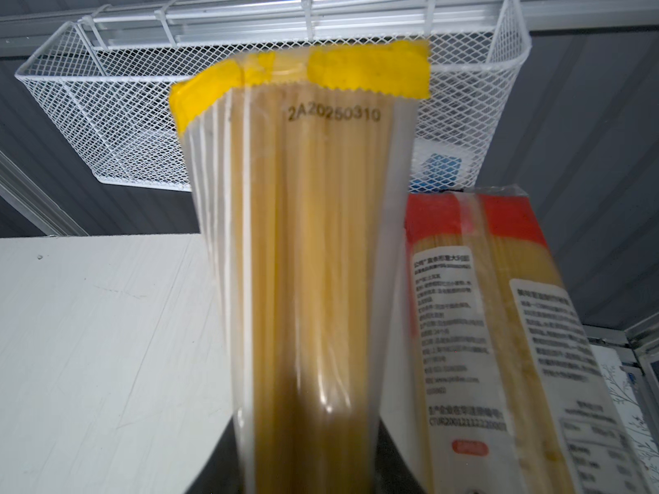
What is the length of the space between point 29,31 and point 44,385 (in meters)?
0.38

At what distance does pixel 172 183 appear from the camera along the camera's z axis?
27.1cm

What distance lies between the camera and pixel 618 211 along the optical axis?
35.7 centimetres

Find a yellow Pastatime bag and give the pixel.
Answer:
[311, 256]

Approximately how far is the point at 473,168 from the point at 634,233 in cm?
32.5

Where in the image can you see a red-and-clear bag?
[495,299]

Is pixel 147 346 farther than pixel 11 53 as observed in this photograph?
No

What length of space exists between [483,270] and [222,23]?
29.2cm

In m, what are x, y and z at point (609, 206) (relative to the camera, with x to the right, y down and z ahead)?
(0.328, -0.045, 0.354)

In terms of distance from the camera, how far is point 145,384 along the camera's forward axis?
0.16 metres

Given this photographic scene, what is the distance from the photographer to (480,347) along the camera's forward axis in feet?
0.46

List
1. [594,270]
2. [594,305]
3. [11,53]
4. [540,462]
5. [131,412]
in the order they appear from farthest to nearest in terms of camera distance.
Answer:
[594,305], [594,270], [11,53], [131,412], [540,462]

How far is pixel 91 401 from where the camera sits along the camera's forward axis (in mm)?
159

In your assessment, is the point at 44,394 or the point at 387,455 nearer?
the point at 387,455

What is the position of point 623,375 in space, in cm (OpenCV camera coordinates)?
(45.8, 18.8, 47.8)

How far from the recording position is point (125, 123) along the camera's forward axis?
220mm

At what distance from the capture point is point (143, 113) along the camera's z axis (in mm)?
215

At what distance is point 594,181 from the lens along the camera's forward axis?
0.33m

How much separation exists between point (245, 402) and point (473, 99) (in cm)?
18.9
